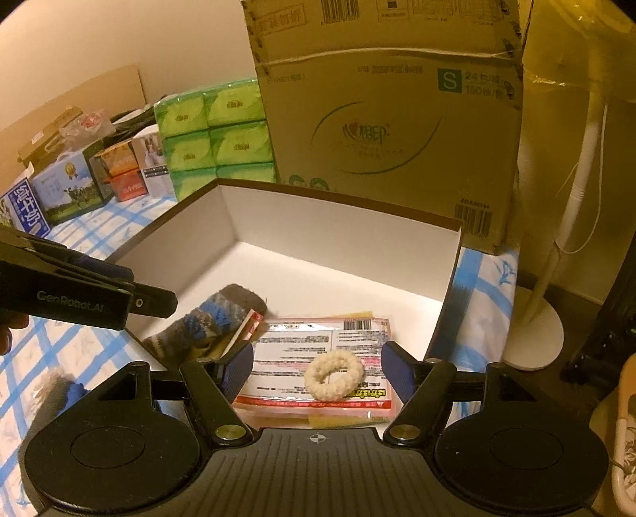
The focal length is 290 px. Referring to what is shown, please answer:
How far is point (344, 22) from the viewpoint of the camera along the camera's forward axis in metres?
0.274

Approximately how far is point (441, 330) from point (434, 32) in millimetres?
339

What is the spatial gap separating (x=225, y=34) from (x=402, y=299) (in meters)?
1.272

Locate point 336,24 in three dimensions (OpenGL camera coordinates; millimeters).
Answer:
(26, 322, -281)

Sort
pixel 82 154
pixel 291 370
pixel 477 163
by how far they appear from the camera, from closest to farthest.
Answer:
pixel 291 370 < pixel 477 163 < pixel 82 154

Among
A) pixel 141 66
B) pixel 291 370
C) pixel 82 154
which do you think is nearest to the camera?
pixel 291 370

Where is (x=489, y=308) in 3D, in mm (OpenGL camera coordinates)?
(213, -41, -322)

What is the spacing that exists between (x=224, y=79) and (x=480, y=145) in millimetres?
1215

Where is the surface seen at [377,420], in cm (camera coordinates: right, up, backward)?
(5.0, -11.9, -22.1)

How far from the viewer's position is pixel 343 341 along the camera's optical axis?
27.4cm

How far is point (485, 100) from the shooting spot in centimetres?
25.3

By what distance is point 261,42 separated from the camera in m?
0.357

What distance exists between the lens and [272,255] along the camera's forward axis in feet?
1.449

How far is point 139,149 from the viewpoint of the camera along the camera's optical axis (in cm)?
59.9

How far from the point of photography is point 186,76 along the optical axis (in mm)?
1157

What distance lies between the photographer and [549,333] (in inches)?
28.38

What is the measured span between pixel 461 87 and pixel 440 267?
8.33 inches

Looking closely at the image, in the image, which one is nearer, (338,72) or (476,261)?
(338,72)

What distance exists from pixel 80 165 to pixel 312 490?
100.1 centimetres

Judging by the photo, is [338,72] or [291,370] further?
[338,72]

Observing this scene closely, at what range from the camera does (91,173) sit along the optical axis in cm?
67.5

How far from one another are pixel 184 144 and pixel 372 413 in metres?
0.595

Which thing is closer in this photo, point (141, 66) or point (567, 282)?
point (567, 282)
